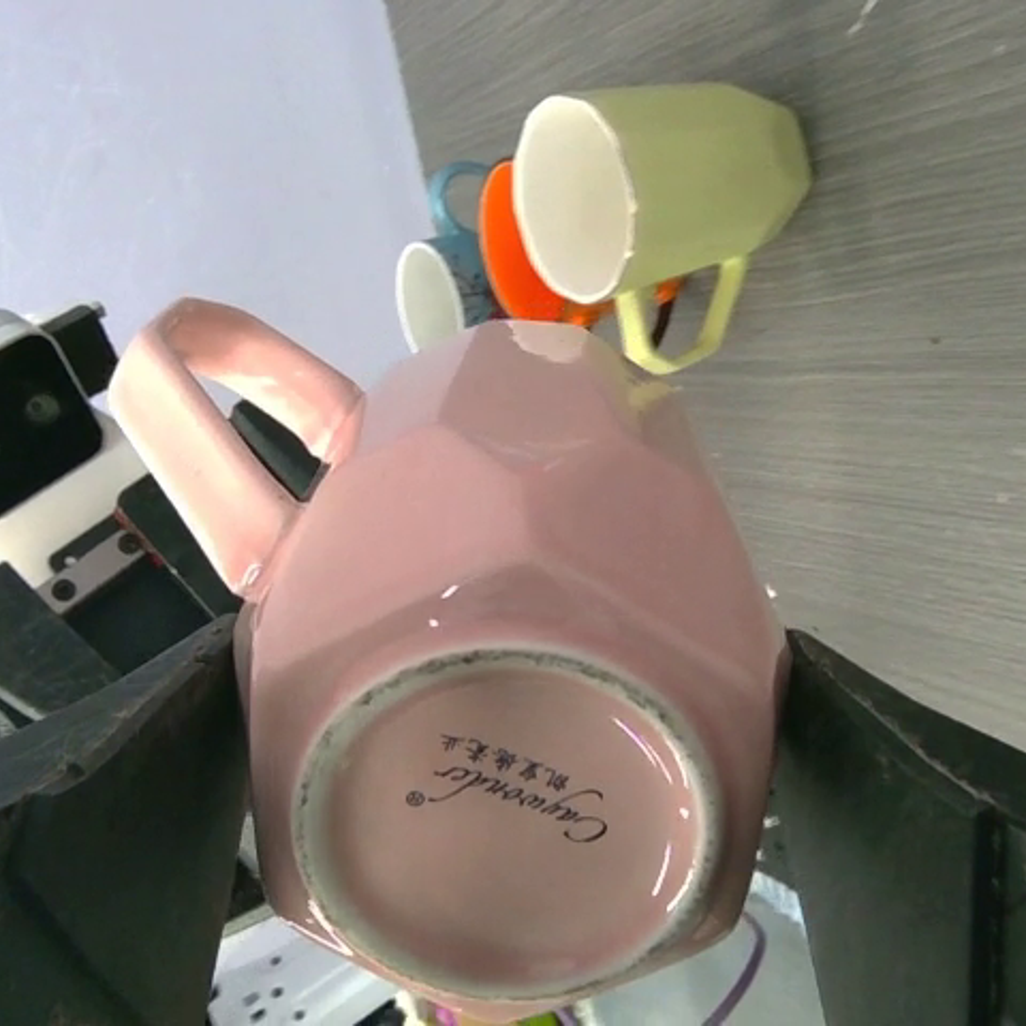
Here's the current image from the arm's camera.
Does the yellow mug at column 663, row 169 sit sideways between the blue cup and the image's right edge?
Yes.
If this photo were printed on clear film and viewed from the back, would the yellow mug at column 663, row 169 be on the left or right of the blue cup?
Left.
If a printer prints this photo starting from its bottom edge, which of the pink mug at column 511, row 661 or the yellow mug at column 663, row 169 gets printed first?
The pink mug.
